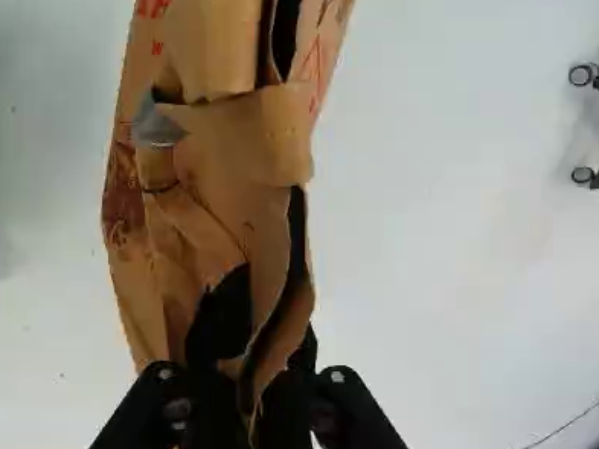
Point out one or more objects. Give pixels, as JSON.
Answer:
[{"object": "bag", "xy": [206, 175]}]

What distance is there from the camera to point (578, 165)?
152.0 cm

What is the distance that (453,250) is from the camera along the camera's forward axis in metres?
1.312

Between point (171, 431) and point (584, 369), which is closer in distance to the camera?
point (171, 431)

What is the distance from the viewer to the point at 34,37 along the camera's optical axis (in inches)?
22.37

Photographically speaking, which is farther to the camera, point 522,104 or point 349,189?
point 522,104

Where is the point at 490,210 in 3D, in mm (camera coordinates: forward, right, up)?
(1339, 645, 46)

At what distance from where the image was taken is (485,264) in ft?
4.690

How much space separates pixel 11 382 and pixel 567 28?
1.834 meters

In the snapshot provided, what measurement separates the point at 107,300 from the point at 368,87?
80.8 centimetres

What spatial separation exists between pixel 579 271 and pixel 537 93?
39.10 inches

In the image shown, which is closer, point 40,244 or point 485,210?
point 40,244

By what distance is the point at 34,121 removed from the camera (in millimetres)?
603

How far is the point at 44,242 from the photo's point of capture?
67.1 centimetres

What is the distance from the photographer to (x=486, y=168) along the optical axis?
1260mm

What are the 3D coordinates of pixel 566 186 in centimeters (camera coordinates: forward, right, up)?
(152.4, 101.2, 14.5)

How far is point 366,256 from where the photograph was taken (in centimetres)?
111.9

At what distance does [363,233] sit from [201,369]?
98.3 centimetres
